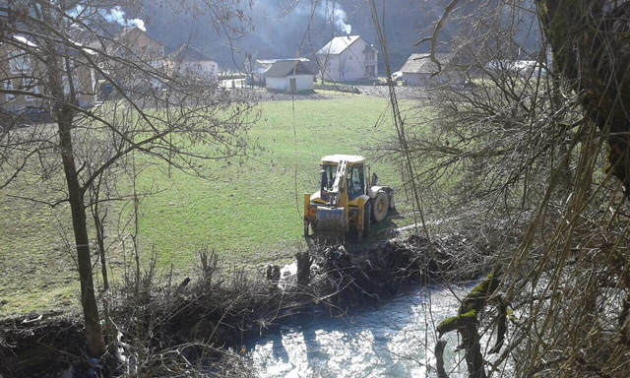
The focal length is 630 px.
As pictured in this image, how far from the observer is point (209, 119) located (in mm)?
7137

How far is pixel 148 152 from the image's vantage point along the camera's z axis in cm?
609

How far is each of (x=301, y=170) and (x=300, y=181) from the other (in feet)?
3.97

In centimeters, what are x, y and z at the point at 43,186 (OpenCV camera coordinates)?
(-565, -5, 1313)

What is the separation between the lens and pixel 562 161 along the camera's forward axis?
2.09 metres

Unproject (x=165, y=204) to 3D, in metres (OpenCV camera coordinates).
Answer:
(-3.88, 0.40, 16.41)

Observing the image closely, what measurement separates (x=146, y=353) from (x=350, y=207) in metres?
7.56

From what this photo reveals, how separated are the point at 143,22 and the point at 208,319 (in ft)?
17.8

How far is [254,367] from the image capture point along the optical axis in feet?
30.0

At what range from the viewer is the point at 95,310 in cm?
838

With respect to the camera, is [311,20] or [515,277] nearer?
[515,277]

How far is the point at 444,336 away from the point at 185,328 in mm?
4074

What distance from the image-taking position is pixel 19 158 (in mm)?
6297

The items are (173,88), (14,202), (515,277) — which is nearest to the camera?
(515,277)

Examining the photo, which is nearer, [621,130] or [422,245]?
[621,130]

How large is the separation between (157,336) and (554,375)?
844 centimetres

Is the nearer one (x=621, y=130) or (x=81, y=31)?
(x=621, y=130)

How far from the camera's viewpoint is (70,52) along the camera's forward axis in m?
6.58

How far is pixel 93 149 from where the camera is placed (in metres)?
8.33

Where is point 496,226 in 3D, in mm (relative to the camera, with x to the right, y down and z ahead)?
(1781, 372, 6188)

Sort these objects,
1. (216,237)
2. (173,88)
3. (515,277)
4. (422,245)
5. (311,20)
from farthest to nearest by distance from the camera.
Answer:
(216,237) > (422,245) > (173,88) > (311,20) > (515,277)

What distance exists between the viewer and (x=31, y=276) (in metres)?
11.3

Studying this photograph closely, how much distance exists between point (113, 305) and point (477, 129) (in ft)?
18.1
